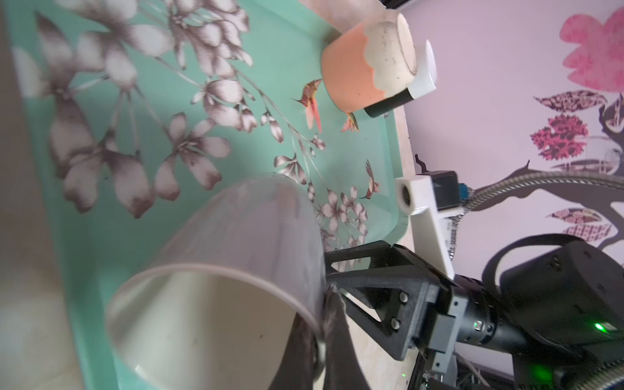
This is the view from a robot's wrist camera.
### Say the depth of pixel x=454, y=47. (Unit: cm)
52.2 centimeters

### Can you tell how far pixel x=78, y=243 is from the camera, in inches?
4.2 inches

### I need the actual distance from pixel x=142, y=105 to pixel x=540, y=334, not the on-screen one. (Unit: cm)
32.6 centimeters

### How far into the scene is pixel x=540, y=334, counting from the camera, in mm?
172 millimeters

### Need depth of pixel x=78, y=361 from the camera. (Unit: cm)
10.6 centimeters

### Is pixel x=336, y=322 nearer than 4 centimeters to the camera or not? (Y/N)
N

